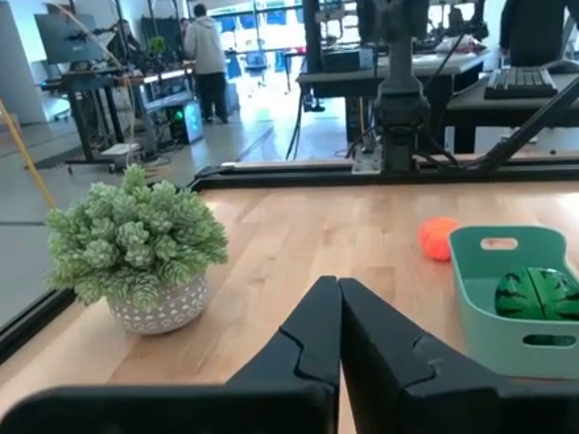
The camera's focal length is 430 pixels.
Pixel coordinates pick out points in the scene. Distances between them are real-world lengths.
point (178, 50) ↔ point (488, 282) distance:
204.9 inches
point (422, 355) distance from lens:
2.6 inches
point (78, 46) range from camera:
160.3 inches
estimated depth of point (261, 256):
21.2 inches
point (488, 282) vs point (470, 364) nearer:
point (470, 364)
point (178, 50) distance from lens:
196.8 inches
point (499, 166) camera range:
28.3 inches
